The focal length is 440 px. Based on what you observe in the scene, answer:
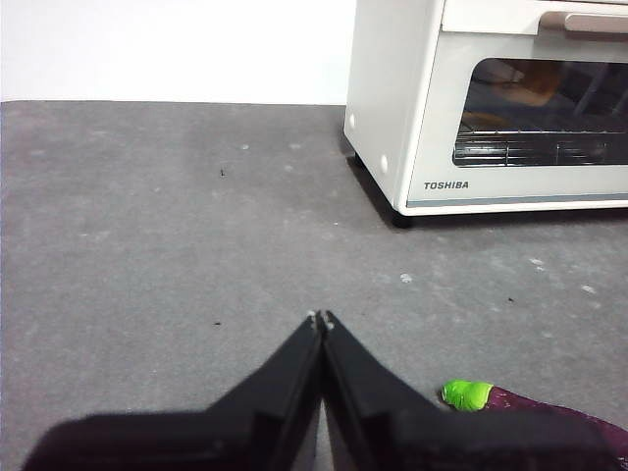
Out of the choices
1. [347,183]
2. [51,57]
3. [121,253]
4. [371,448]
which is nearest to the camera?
[371,448]

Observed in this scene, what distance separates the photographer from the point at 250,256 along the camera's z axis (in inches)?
14.78

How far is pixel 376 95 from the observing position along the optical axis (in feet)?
1.415

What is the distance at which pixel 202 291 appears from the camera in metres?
0.332

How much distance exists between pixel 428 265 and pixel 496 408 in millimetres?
161

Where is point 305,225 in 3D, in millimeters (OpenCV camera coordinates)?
(-15, -11, 425)

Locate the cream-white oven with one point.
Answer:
(491, 103)

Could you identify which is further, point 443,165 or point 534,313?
point 443,165

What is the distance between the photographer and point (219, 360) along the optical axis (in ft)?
0.913

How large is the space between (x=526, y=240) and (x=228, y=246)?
0.913 feet

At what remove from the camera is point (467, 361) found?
29.1 cm

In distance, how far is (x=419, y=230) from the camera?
430 millimetres

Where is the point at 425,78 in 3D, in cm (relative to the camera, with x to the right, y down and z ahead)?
(7.8, -11.8, 33.4)

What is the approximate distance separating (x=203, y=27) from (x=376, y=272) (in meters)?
0.512

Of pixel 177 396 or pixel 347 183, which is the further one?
pixel 347 183

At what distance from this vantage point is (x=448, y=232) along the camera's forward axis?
0.430 m

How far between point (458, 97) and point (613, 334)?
208 mm

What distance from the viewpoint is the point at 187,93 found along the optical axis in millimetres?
721
